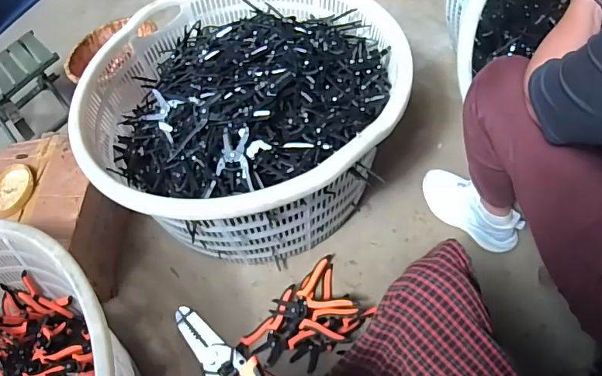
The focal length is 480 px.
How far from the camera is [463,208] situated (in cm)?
97.0

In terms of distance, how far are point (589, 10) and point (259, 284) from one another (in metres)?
0.790

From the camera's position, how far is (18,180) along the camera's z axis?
3.107 ft

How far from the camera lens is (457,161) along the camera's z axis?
1.039 metres

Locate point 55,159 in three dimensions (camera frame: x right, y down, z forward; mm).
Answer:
(-543, -70, 959)

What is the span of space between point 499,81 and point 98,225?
2.731 ft

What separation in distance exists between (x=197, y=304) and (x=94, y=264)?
23.4 centimetres

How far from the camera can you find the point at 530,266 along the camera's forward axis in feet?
2.988

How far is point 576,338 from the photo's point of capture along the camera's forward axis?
0.815m

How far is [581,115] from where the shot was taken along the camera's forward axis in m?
0.423

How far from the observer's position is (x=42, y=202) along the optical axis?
2.977 ft

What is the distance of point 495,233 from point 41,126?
1344 millimetres

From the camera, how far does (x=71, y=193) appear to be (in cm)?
89.8

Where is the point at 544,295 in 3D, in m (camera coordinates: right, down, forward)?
(0.499, 0.216, 0.873)

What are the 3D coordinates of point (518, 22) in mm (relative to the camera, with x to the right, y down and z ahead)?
(526, -419, 1044)

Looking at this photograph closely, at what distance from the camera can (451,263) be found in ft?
1.672
